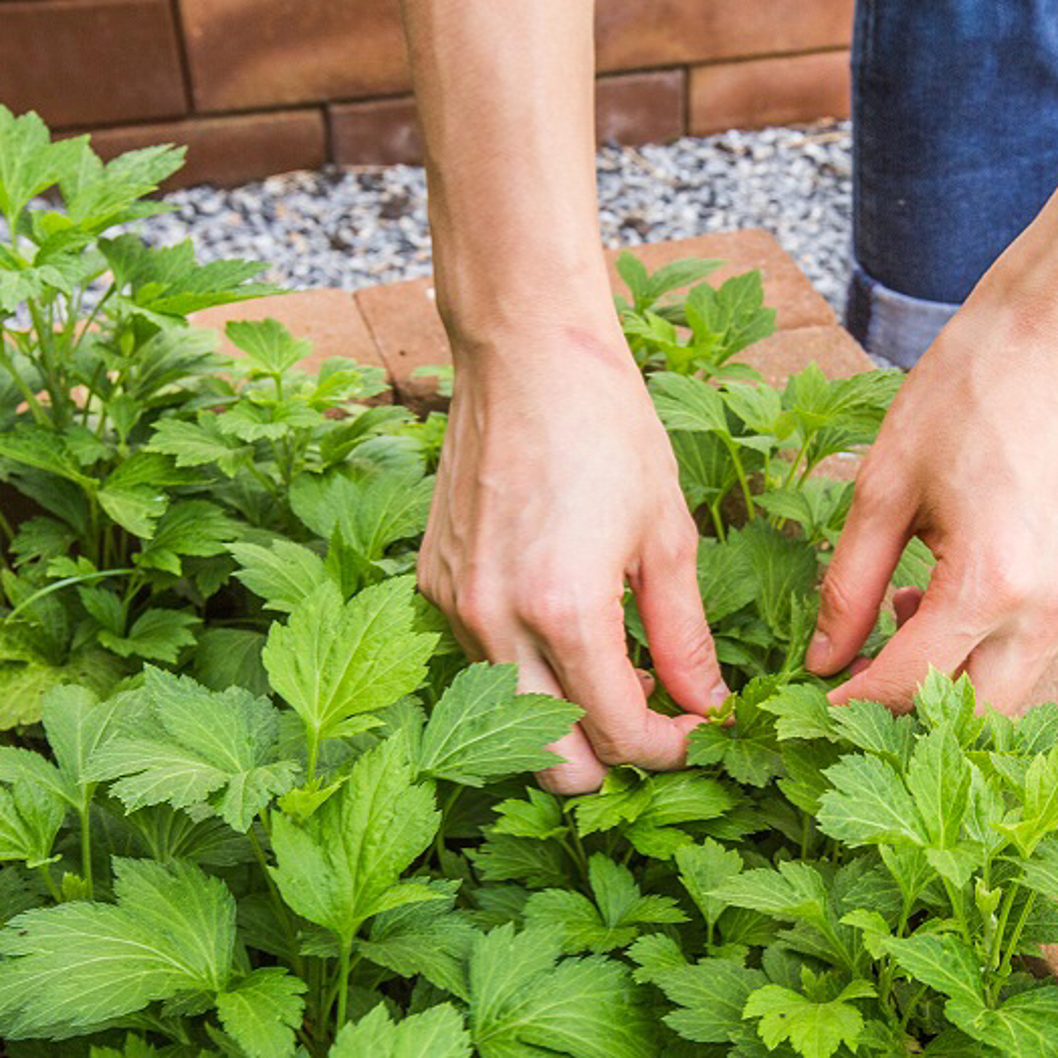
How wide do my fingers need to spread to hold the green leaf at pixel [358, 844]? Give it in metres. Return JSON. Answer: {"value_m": 0.055}
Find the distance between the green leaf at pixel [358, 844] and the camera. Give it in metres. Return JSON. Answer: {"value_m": 0.670}
